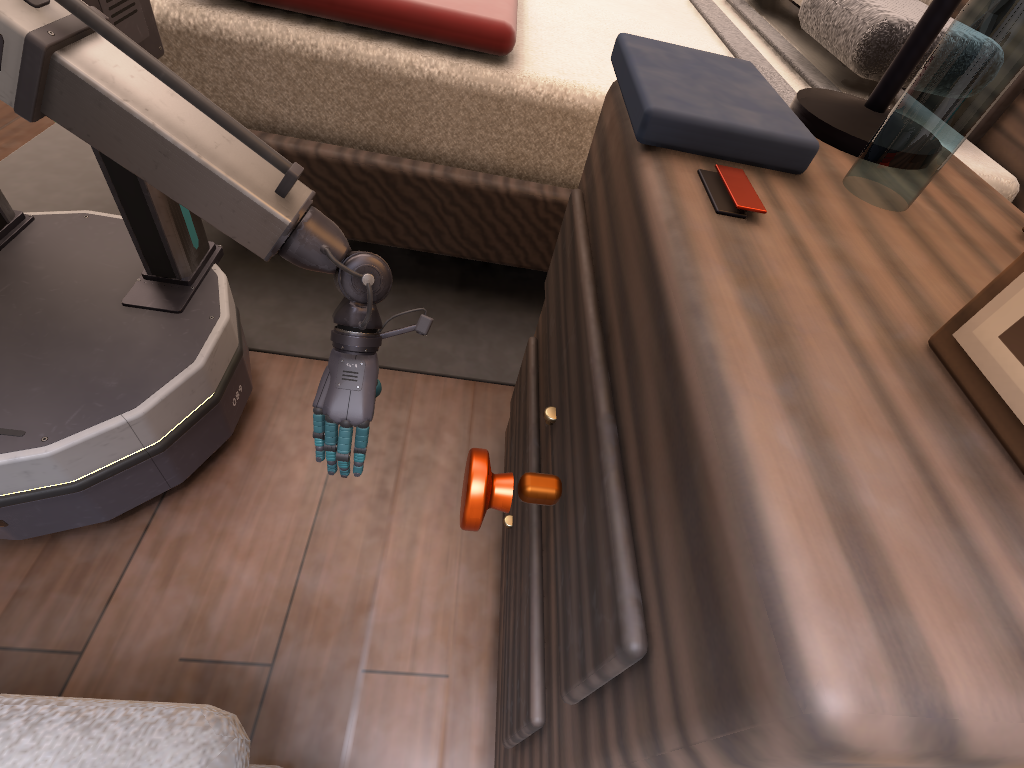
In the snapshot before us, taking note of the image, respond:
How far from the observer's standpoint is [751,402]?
0.294 metres

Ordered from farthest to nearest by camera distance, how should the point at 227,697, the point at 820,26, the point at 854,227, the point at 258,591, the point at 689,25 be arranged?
1. the point at 689,25
2. the point at 820,26
3. the point at 258,591
4. the point at 227,697
5. the point at 854,227

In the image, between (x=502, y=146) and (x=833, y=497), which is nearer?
(x=833, y=497)

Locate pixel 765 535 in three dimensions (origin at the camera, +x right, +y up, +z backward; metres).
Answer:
(0.120, -0.072, -0.244)

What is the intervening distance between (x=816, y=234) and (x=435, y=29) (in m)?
0.937

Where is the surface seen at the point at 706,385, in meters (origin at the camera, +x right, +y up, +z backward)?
(0.117, -0.001, -0.310)

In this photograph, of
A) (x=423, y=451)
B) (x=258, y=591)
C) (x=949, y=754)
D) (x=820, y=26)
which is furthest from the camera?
(x=820, y=26)

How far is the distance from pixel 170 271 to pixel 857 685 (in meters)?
1.110

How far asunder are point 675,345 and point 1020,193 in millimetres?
1548

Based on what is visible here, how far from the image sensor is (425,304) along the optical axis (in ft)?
4.700

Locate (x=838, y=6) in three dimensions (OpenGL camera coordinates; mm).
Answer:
(833, 963, -1318)

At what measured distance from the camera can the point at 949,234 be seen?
0.498 metres

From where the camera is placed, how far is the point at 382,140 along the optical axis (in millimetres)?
1174

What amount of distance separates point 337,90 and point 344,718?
1183 millimetres

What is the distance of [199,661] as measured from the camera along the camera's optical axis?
0.809 metres

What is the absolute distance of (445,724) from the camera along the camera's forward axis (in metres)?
0.814

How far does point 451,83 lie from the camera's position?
108.5 centimetres

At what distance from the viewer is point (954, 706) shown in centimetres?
20.4

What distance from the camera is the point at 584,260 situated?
0.589m

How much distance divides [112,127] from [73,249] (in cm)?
63.6

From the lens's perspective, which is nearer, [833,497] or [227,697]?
[833,497]

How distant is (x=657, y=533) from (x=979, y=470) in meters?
0.181

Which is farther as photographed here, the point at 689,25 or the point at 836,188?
the point at 689,25
